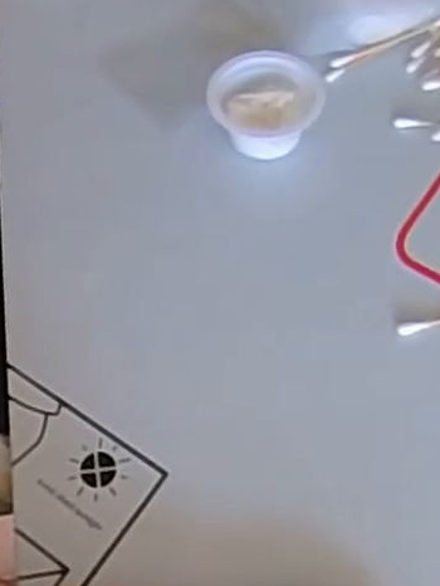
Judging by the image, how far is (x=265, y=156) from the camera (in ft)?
1.432

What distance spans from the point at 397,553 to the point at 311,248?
0.137 metres

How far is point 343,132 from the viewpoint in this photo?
1.464 ft

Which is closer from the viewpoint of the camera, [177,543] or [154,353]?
[177,543]

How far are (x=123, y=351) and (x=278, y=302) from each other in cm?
7.4

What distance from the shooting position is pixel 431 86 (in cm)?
45.6

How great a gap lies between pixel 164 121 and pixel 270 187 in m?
0.068

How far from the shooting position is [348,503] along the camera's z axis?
372 millimetres

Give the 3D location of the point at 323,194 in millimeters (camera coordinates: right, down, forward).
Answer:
(49, -47, 433)

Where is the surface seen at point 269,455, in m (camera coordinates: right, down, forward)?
(0.020, 0.067, 0.390)

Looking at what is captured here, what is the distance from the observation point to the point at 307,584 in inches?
13.41

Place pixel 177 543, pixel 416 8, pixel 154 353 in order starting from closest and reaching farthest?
pixel 177 543, pixel 154 353, pixel 416 8

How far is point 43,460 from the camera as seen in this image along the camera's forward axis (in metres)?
0.368

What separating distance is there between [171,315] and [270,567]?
129 millimetres

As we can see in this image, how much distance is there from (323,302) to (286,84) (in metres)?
0.104

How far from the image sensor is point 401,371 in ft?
1.277

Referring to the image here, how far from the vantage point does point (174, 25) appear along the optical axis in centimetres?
48.2

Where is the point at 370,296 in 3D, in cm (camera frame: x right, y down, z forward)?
(6.6, 0.1, 40.9)

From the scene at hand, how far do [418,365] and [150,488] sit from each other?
121 mm

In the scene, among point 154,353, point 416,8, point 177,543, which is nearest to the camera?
point 177,543

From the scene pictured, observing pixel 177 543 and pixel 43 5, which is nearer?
pixel 177 543

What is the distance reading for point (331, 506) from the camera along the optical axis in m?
0.372
